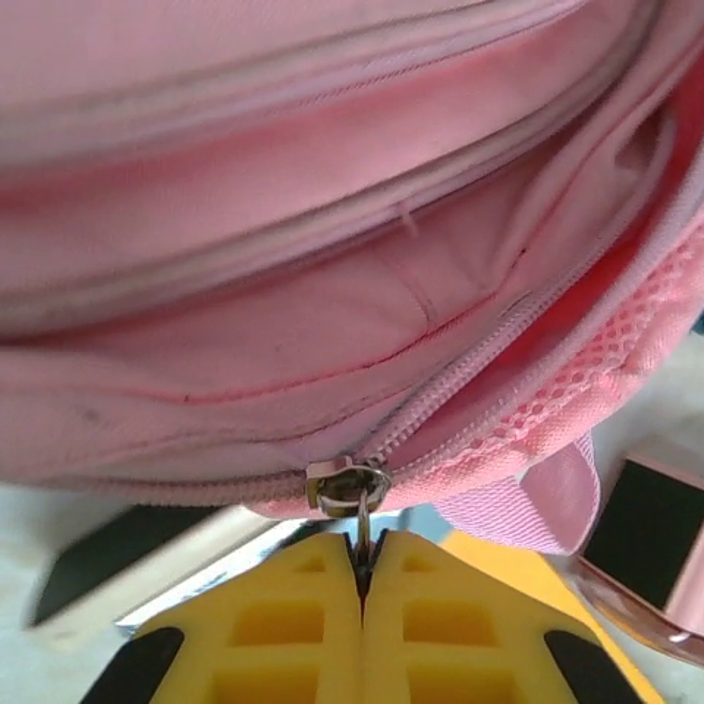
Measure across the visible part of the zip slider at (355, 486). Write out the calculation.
Actual size ≈ 1.4 cm
Opposite edges: (306, 489), (390, 484)
Apparent size = √((390 - 306)² + (489 - 484)²) = 84 px
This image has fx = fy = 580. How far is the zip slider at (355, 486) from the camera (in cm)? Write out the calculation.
Distance = focal length · actual size / apparent size = 580 · 1.4 / 84 = 9.7 cm
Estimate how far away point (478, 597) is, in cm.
7.2
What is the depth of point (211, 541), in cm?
16.4
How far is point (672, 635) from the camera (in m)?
0.198
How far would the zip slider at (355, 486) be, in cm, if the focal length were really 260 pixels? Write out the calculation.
Distance = focal length · actual size / apparent size = 260 · 1.4 / 84 = 4.3 cm
